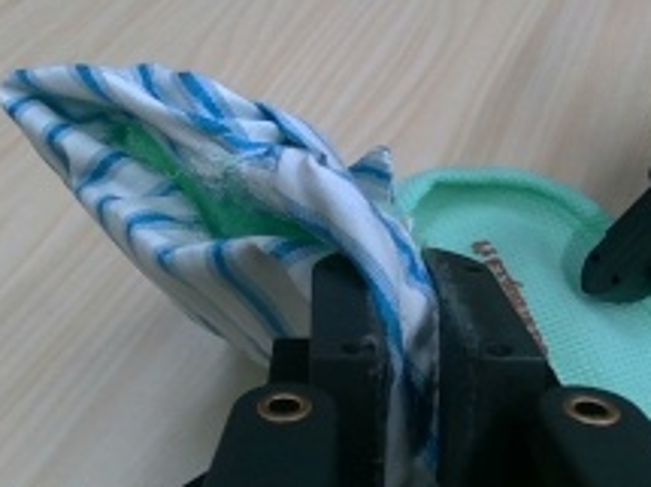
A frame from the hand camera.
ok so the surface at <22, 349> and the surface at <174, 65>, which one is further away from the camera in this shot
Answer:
The surface at <174, 65>.
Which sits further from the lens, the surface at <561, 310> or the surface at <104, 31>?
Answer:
The surface at <104, 31>.
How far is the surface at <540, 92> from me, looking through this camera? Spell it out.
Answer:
Thirty-two centimetres.
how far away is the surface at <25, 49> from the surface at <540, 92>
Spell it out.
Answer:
Twenty-six centimetres.
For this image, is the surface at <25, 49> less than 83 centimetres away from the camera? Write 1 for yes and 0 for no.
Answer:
1
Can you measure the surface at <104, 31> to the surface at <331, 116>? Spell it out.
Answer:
Fourteen centimetres.
